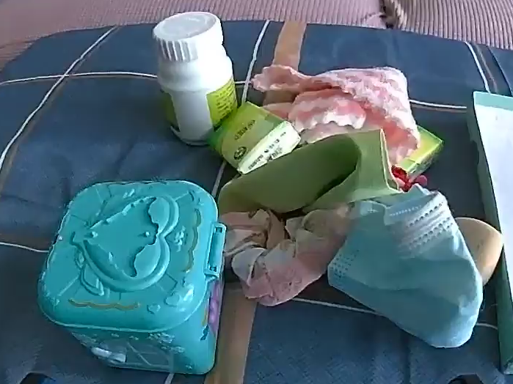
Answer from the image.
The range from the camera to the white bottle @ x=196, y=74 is 0.308m.
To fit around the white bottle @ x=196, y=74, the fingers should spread 0.055m.
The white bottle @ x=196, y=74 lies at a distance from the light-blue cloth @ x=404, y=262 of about 0.208m.
